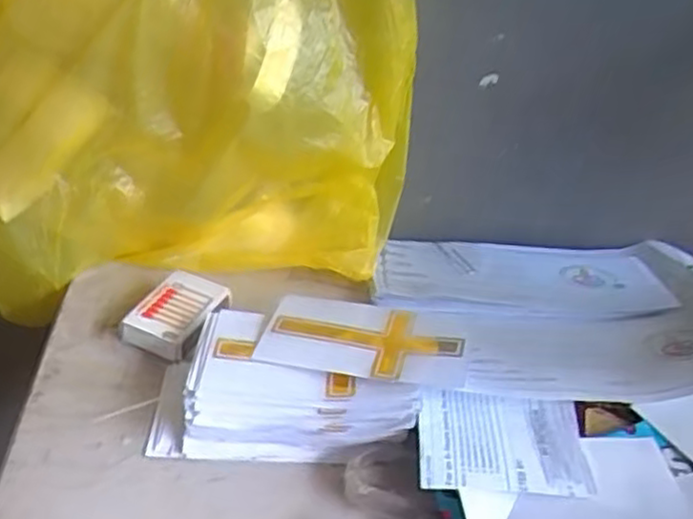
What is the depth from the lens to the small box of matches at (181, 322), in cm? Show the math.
Opposite edges: (204, 278), (144, 350)
Physical size parallel to the image plane ≈ 5.2 cm
Size in the image = √((204 − 144)² + (350 − 278)²) = 94 px
Focal length ≈ 740 px
Depth = focal length × physical size / size in the image = 740 × 5.2 / 94 = 40.9 cm
